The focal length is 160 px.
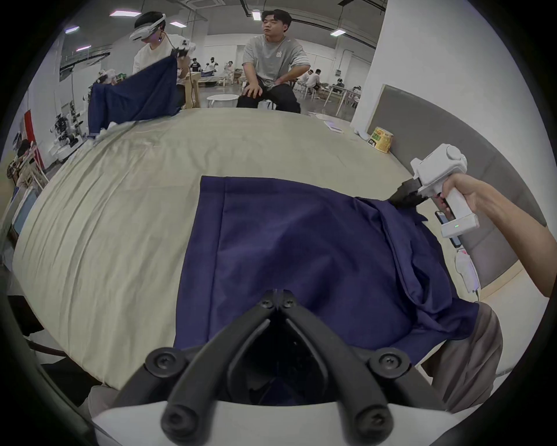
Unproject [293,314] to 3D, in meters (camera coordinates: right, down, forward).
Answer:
(0.008, 0.049, 0.080)

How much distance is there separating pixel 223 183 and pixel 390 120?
3.235 ft

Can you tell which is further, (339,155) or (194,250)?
(339,155)

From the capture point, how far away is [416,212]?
333mm

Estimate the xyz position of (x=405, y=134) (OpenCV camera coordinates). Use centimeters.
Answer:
(65.0, -46.0, 60.1)

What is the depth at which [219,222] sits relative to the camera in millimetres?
250

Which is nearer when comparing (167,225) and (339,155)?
(167,225)

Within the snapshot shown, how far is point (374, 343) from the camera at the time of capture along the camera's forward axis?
0.548 ft

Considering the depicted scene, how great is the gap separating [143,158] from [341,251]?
55.2cm

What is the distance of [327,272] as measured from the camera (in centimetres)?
22.6

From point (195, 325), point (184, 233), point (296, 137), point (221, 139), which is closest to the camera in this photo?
point (195, 325)

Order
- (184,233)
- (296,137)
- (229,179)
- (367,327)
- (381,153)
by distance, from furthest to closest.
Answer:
(381,153) → (296,137) → (229,179) → (184,233) → (367,327)

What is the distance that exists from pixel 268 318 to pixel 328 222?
21.9 cm

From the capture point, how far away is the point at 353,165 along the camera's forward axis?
483mm

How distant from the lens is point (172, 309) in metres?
0.165

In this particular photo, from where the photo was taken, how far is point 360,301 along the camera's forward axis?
207 millimetres

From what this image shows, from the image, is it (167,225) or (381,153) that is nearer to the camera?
(167,225)

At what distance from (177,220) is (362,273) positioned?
318 mm

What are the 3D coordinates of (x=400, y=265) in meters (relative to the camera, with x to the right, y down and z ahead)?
(0.223, 0.077, 0.244)

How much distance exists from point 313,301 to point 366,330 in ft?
0.307

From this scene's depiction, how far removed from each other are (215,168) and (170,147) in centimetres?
21.0

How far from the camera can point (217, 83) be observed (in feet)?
14.895

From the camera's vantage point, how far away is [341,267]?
0.235 m
